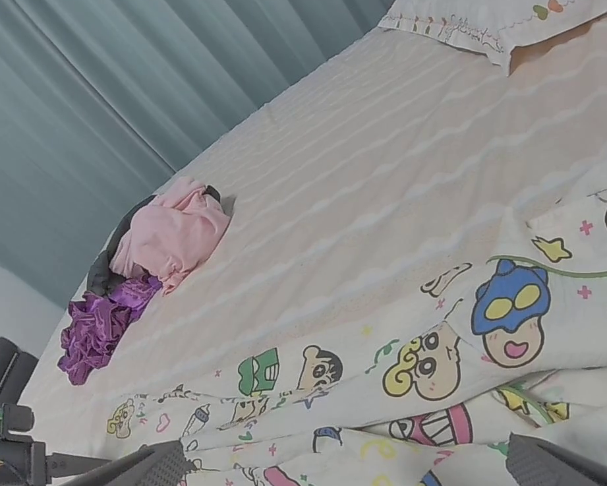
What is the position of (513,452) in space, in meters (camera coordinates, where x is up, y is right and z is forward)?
(-0.061, 0.061, 0.077)

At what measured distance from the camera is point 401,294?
24.5 centimetres

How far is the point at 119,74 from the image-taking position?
1.445 metres

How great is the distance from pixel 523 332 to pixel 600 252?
0.062 m

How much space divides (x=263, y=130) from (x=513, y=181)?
0.808 metres

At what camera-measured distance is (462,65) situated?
45.1cm

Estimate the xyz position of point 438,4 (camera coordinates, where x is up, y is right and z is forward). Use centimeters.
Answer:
(47.6, 25.3, 56.9)

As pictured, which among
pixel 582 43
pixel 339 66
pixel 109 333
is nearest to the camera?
pixel 582 43

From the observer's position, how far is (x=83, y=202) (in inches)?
72.35

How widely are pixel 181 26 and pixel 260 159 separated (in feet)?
3.480

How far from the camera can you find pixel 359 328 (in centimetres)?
24.6

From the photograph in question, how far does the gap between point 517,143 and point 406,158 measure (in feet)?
0.410

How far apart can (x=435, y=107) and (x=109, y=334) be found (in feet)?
2.065

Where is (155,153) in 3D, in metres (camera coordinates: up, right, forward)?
(0.462, -0.764, 1.686)

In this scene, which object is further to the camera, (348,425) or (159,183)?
(159,183)

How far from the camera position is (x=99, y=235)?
1982mm

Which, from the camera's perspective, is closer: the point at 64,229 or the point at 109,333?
the point at 109,333

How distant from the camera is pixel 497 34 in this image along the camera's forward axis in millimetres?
354

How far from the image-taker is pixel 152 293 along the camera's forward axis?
0.589 meters

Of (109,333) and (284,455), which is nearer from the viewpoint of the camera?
(284,455)

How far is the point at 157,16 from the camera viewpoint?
1.303 m

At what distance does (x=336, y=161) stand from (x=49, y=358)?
3.485 feet

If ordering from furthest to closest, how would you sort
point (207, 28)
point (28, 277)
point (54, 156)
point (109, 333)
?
point (28, 277)
point (54, 156)
point (207, 28)
point (109, 333)
